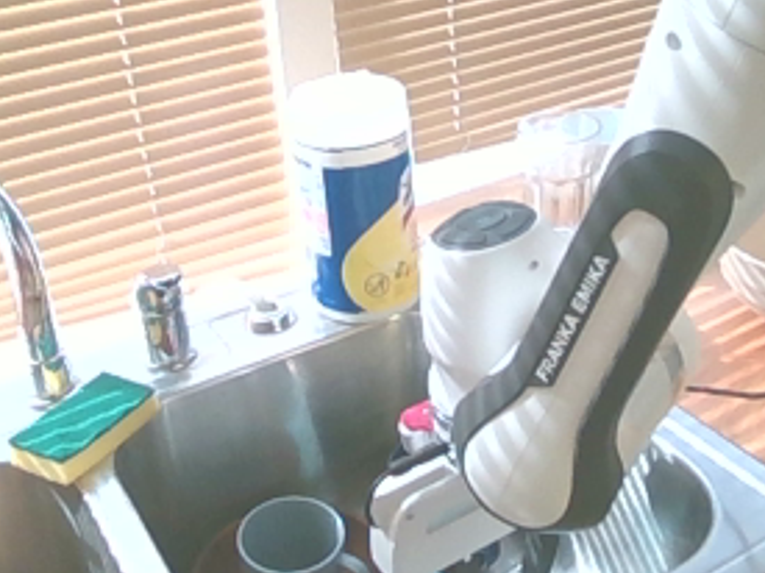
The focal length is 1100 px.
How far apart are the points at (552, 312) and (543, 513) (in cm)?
11.6
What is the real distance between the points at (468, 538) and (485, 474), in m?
0.20
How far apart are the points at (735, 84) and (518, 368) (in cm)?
18.7
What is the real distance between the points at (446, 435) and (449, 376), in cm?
4.9
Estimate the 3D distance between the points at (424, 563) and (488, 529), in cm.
5.3
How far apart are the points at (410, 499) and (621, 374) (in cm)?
24.3
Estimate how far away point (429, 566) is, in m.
0.76
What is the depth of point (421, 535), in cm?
74.4
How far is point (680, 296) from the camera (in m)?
0.52
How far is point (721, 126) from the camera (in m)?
0.51
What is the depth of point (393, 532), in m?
0.73
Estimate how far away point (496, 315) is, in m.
0.68
